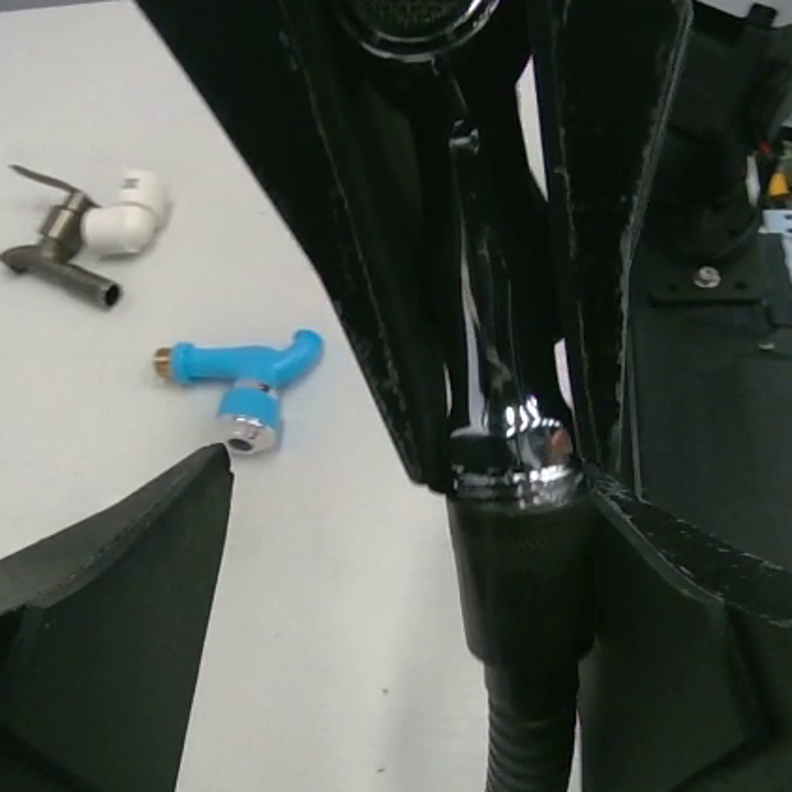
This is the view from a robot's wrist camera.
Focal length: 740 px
the blue faucet offset from the gripper tips along pointing direction = 21 centimeters.
fingertips → the white elbow fitting at (121, 228) = 44 centimeters.
sideways move to the blue faucet = 8 centimeters left.
